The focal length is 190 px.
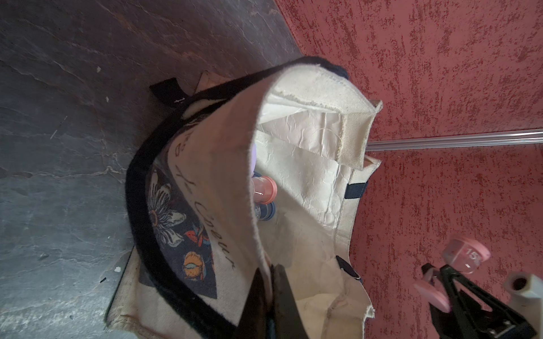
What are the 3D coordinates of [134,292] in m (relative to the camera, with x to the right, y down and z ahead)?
(-0.164, 0.142, 0.230)

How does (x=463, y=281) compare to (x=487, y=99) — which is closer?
(x=463, y=281)

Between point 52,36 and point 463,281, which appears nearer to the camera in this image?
point 52,36

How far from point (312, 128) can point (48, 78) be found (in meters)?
0.26

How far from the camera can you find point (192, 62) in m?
0.29

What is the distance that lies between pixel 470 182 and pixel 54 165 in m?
1.07

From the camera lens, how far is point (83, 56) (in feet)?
0.64

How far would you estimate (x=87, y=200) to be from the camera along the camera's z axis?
19.8 cm

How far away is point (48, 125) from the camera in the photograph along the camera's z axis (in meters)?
0.18

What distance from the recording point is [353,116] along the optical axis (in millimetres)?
194

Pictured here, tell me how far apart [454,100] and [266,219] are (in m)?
0.69

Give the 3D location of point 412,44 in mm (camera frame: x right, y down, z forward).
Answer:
(365, -294, 480)

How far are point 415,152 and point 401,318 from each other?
60.7 cm

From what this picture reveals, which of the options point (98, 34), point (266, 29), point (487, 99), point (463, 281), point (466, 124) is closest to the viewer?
point (98, 34)

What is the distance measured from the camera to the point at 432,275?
0.28 metres

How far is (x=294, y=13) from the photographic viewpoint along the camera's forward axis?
49.0 cm

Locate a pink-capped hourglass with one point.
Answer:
[467,255]

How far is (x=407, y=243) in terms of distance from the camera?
0.73m
